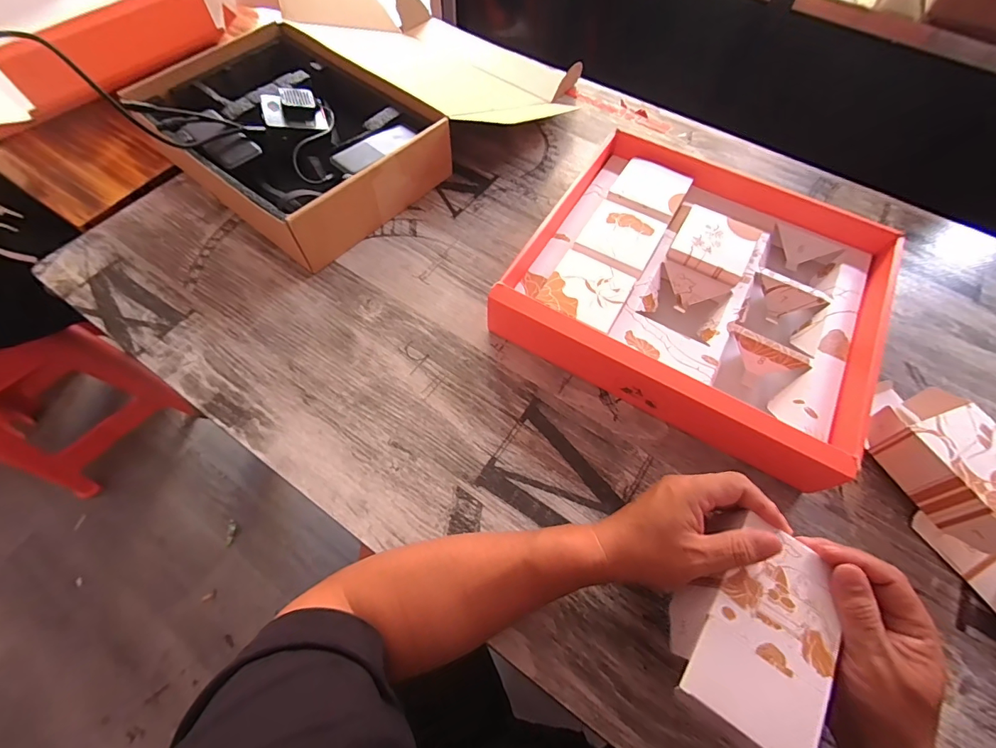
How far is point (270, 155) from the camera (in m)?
0.539
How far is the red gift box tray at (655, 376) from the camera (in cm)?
49.6
